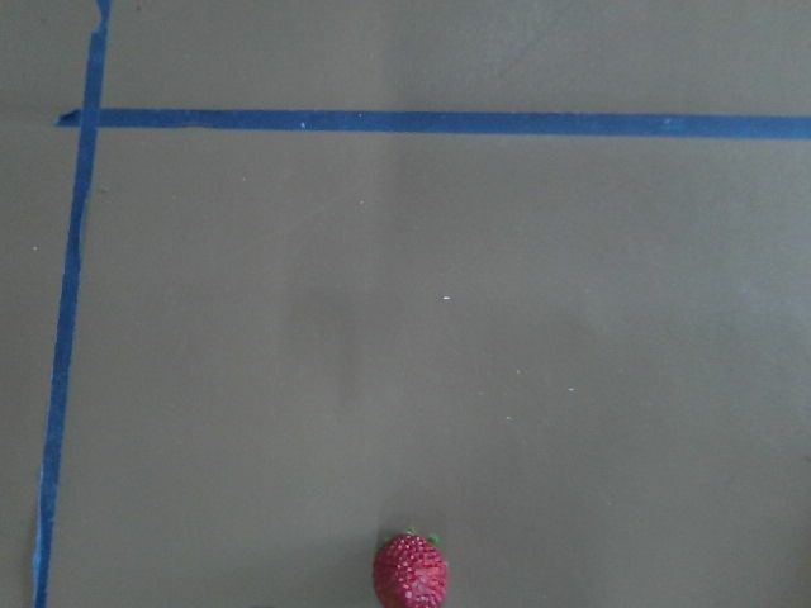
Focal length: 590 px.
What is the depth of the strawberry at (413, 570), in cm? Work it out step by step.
Physical span ≈ 3.0 cm
Edges: (374, 570), (446, 570)
Apparent span = 446 - 374 = 72 px
Depth = focal length · physical span / apparent span = 590 · 3.0 / 72 = 24.6 cm
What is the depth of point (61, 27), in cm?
30.2
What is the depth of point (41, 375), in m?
0.291
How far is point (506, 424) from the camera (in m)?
0.256
